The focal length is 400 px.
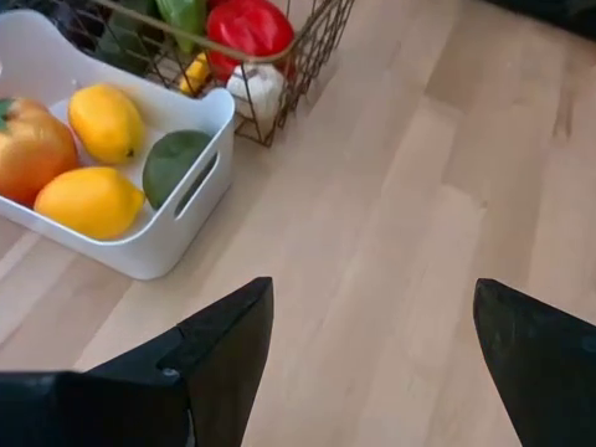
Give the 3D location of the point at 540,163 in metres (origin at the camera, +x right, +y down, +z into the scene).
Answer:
(0.241, -0.060, 0.381)

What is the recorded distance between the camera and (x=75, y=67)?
342 mm

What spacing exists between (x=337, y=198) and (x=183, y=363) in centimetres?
29.3

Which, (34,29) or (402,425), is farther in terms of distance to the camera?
(34,29)

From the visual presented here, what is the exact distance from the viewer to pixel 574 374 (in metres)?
0.06

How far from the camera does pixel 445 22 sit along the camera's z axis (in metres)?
0.47

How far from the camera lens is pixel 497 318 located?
0.08 meters

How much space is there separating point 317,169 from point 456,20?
0.29 m

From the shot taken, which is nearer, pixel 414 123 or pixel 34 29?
pixel 34 29

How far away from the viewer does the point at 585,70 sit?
0.45m

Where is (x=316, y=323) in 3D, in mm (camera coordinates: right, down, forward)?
(14, 74, 298)

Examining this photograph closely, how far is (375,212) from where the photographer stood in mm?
344

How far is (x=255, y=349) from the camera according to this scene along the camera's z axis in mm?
97

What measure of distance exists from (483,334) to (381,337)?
0.22 metres

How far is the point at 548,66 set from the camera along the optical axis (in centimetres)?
44.9

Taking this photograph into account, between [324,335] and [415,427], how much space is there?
88 millimetres

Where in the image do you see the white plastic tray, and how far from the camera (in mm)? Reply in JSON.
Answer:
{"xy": [169, 250], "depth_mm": 283}

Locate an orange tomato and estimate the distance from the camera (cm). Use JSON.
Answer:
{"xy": [3, 148], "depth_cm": 27.5}

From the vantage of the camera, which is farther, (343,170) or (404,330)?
(343,170)
